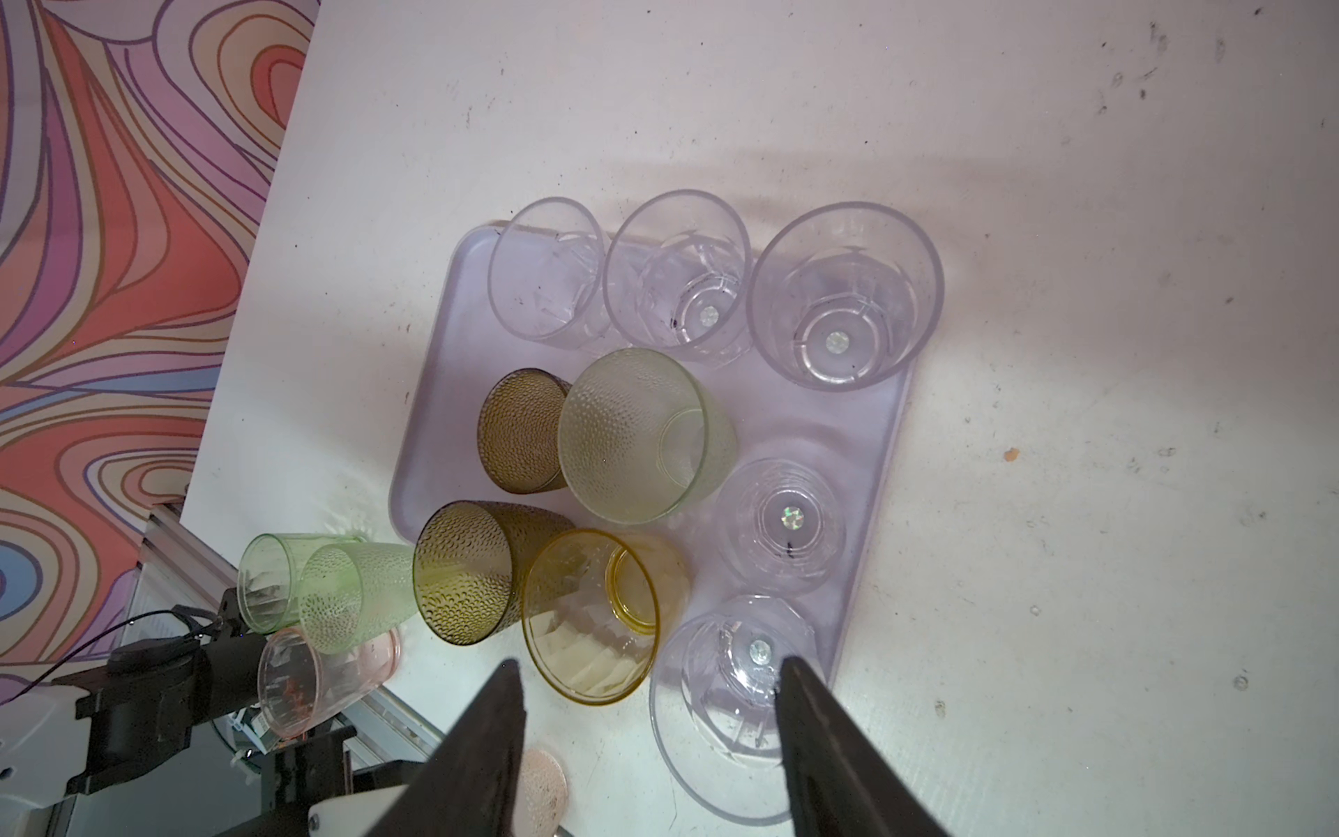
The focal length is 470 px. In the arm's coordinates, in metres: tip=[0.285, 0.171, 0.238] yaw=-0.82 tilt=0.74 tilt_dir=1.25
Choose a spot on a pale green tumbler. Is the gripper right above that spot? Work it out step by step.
Pale green tumbler: pixel (348, 594)
Going straight down, the gripper lands at: (775, 558)
Error right in the picture ~ -0.291 m
Error up in the picture ~ -0.028 m
Picture right, in the arm's axes = (cos(yaw), sin(yaw)) = (cos(-0.82), sin(-0.82)) = (0.682, -0.731)
Picture up, in the arm's axes = (-sin(yaw), cos(yaw)) = (0.731, 0.682)
Move = error right * picture right + error up * picture up = -0.291 * (0.682, -0.731) + (-0.028) * (0.731, 0.682) = (-0.219, 0.194) m
Goal = tip + move = (0.285, 0.171) + (-0.219, 0.194) = (0.066, 0.365) m
Length of the move = sqrt((-0.219)**2 + 0.194**2) = 0.293 m
Lined up (within 0.02 m)? 0.293 >= 0.02, so no
